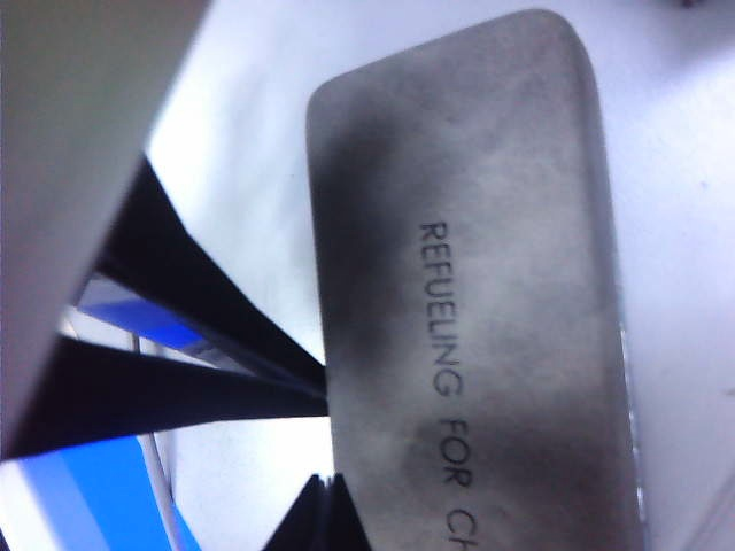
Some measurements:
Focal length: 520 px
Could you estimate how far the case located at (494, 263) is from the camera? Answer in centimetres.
10.3

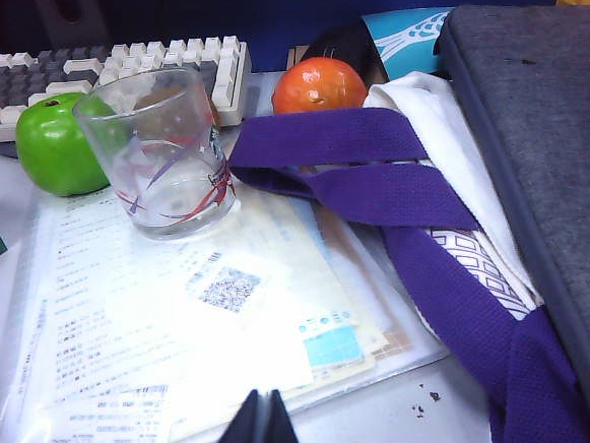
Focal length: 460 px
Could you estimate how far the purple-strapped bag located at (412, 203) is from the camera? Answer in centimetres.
23.9

